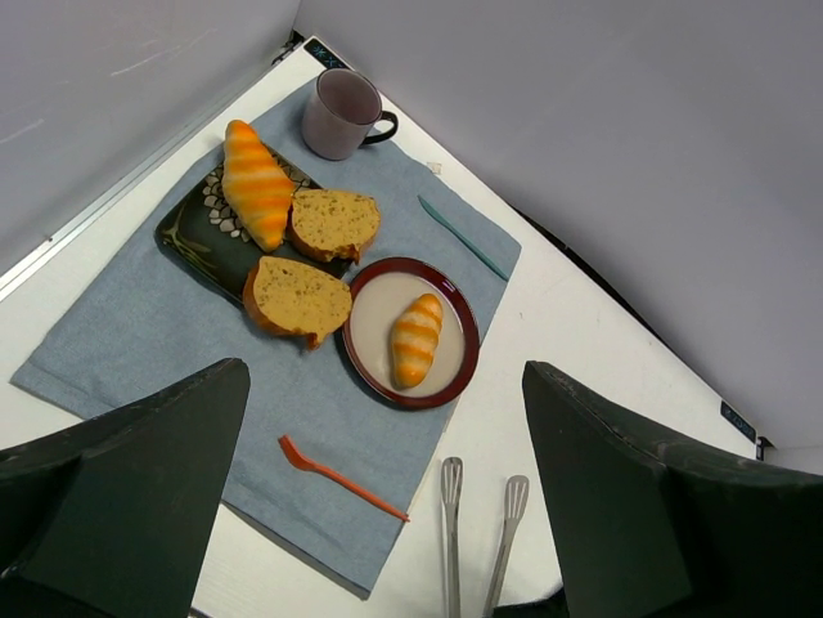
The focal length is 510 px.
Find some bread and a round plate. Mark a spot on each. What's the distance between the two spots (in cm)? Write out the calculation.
Bread: pixel (289, 296), depth ≈ 55.6 cm
Round plate: pixel (387, 286), depth ≈ 66.9 cm
Difference in the image plane ≈ 10.6 cm
Depth difference = 66.9 - 55.6 = 11.3 cm
Straight-line distance = sqrt(difference in the image plane^2 + depth difference^2) = sqrt(10.6^2 + 11.3^2) = 15.5 cm
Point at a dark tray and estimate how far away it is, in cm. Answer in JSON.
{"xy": [201, 232], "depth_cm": 56.5}
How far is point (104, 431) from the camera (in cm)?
9.0
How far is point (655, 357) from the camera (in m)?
0.911
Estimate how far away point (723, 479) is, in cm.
6.0
